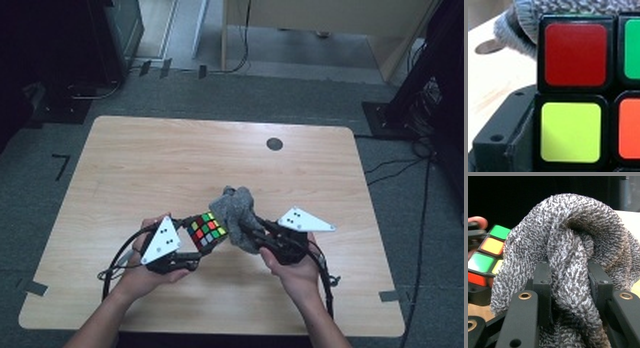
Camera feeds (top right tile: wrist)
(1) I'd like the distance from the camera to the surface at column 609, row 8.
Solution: About 12.3 cm.
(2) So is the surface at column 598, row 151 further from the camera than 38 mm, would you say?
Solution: Yes.
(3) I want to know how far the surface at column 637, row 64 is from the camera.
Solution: The depth is 8.4 cm.
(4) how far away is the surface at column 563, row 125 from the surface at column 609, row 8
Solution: Somewhere around 5.6 cm.
